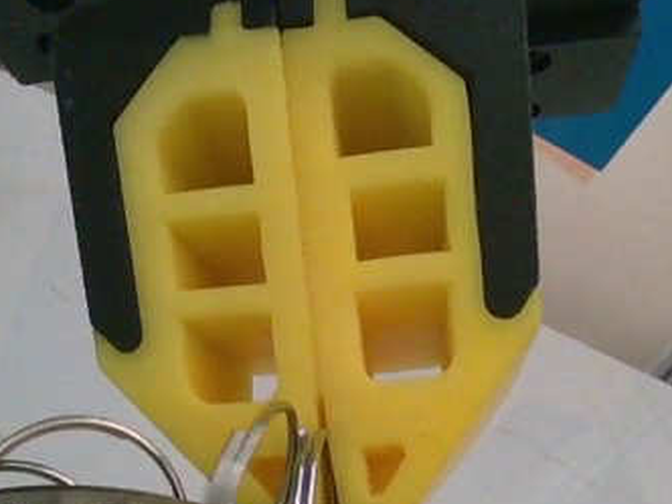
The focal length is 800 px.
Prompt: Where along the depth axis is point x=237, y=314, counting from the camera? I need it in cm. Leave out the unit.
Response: 8.9

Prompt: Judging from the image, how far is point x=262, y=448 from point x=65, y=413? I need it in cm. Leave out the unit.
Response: 29.1

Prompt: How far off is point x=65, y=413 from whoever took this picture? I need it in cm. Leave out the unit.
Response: 35.1

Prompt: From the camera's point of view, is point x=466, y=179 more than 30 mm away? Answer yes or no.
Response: yes

